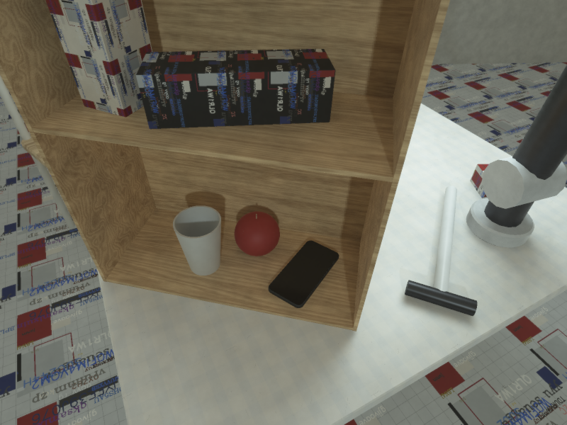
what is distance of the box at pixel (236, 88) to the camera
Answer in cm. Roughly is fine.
~43 centimeters
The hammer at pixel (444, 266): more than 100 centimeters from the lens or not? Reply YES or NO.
NO
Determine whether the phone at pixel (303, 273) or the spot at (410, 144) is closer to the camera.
The phone at pixel (303, 273)
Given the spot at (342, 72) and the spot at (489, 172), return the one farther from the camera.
The spot at (489, 172)
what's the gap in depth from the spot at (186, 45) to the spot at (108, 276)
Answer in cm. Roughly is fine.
~11 centimeters
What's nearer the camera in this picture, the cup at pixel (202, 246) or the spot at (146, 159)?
The cup at pixel (202, 246)
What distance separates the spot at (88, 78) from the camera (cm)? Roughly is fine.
~46 centimeters
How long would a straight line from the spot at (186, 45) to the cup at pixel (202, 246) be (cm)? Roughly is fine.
~31 centimeters
